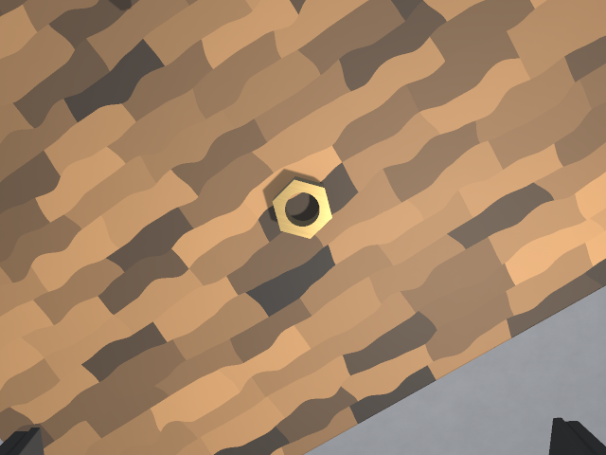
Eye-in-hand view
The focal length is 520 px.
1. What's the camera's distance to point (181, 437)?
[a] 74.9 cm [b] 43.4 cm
b
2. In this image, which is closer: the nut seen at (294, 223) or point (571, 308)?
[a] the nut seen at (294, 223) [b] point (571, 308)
a
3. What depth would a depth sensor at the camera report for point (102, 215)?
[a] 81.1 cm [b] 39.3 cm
b
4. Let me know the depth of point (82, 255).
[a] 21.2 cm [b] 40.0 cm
b
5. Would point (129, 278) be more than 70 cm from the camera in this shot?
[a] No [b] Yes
a
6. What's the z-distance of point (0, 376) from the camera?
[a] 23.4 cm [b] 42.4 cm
b
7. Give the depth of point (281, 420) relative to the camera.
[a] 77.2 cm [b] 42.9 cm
b
